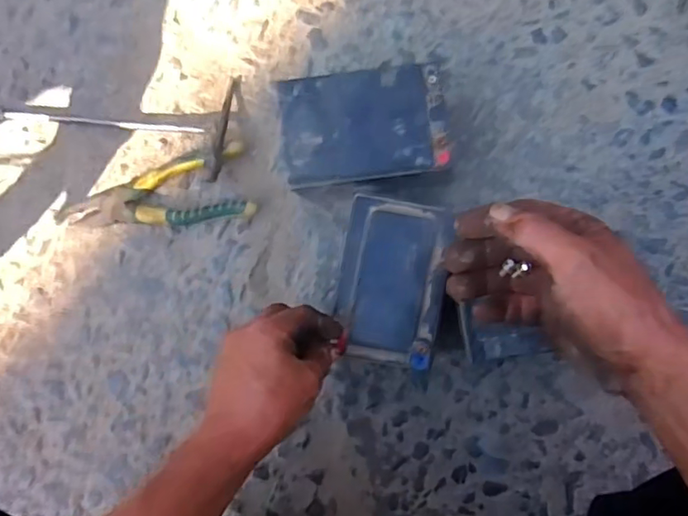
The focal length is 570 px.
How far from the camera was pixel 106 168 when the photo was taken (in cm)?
65.6

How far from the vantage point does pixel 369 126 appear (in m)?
0.507

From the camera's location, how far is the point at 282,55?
62.8 cm

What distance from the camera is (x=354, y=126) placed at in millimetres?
509

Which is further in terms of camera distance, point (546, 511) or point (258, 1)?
point (258, 1)

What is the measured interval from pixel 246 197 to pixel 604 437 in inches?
17.87

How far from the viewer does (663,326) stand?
0.264 metres

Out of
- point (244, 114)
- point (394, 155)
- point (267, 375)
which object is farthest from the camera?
point (244, 114)

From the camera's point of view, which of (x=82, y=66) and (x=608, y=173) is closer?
(x=608, y=173)

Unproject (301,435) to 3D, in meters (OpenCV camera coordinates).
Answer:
(-0.040, 0.187, 0.609)

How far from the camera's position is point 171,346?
2.091 feet

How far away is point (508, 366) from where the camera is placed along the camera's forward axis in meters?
0.571

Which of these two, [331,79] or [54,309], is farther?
[54,309]

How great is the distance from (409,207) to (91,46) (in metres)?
0.409

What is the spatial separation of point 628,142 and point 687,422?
38.5 cm

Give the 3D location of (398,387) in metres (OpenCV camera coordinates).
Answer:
(0.059, 0.135, 0.589)

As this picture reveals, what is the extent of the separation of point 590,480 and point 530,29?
0.480 meters

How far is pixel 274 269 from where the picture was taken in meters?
0.628

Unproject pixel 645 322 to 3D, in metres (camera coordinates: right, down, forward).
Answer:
(0.151, 0.033, 0.265)

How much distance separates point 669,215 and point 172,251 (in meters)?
0.527

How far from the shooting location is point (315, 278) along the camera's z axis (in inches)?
23.99

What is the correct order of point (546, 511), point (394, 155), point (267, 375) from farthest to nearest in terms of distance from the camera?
point (546, 511), point (394, 155), point (267, 375)

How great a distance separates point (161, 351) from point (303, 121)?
29.6 cm
